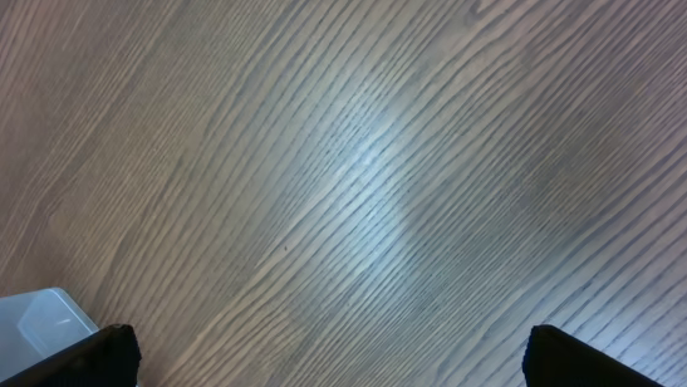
point (642, 76) camera range: 11.2 in.
further back: point (175, 292) or point (656, 299): Point (175, 292).
Euclidean distance point (420, 87) to point (578, 29): 4.4 in.
d(point (510, 367), point (656, 299)): 4.3 in.
point (578, 29) z-depth: 11.4 in.
lens-to-point (420, 87) distance: 12.5 in.
point (510, 367) distance from viewpoint: 12.4 in.
